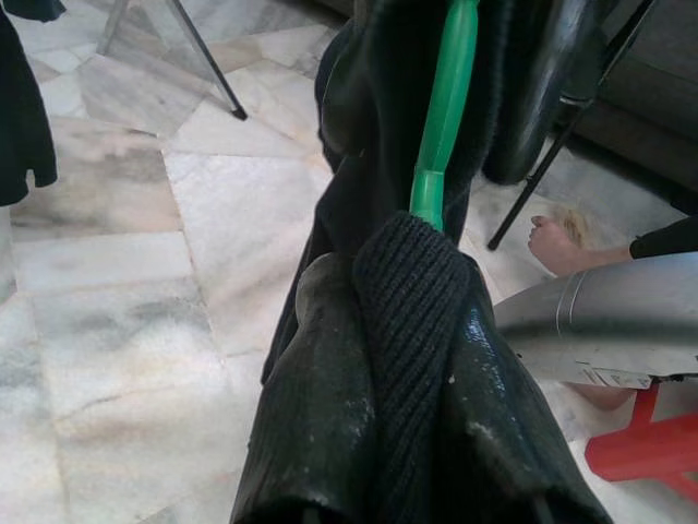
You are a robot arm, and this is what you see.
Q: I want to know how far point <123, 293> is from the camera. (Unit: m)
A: The camera is 0.815 meters from point <123, 293>.
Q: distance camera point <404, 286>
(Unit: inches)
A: Point <404, 286> sits about 2.5 inches away.
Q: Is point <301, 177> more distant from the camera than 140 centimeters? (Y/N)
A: N
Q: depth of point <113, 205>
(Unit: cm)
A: I'd estimate 90.0 centimeters.
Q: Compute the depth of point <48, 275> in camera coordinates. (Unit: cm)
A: Roughly 80.0 centimeters.
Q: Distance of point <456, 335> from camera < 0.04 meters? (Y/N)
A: N
